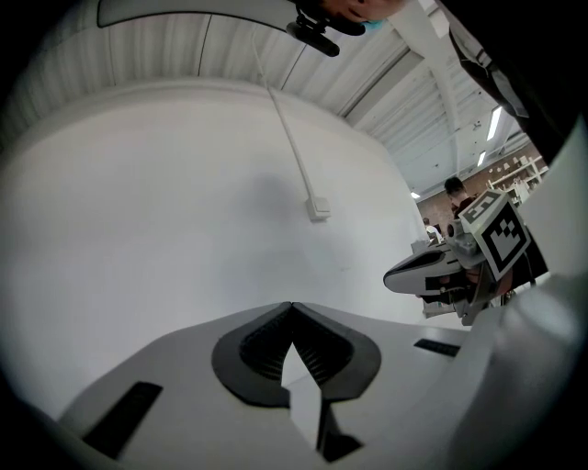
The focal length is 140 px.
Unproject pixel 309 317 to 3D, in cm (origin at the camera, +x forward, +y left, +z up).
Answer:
(8.3, -1.1, -5.4)

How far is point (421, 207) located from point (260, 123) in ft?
20.509

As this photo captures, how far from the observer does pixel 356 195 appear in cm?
76.6

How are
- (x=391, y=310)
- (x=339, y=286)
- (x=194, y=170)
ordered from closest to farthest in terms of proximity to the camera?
(x=194, y=170) < (x=339, y=286) < (x=391, y=310)

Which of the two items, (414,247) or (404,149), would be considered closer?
(414,247)

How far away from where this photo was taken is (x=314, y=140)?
0.759 m

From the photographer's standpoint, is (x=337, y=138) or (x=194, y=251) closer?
(x=194, y=251)

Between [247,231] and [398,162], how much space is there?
10.511ft

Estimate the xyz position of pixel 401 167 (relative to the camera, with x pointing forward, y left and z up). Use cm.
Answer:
(236.3, -234.8, 145.1)

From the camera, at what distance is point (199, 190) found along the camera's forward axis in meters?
0.378

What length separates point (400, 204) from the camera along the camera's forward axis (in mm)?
1170

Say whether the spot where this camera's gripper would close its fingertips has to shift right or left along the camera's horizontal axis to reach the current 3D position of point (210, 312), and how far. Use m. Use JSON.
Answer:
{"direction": "left", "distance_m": 0.220}

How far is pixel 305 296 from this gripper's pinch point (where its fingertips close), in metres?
0.359

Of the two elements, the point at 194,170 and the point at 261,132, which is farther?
the point at 261,132

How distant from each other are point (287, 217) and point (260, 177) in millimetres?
182

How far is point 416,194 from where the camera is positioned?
3.729m

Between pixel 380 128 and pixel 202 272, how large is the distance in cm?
245.7

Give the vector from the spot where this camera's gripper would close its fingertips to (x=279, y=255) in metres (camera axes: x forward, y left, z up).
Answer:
(0.327, 0.049, -0.013)

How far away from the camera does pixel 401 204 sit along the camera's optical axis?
3.883 ft

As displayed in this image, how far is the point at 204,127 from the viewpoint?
0.446 metres

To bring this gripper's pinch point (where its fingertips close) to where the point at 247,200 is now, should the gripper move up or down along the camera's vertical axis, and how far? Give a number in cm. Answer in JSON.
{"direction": "up", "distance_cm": 16.7}

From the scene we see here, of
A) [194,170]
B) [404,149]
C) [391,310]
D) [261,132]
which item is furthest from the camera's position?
[404,149]

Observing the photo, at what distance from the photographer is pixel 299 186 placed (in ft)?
1.866

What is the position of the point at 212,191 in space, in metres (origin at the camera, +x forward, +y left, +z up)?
(0.397, 0.255, 0.139)

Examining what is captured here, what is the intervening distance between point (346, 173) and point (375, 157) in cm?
84.3

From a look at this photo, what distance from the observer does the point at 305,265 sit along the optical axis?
46.8cm

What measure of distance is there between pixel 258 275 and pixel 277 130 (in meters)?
0.712
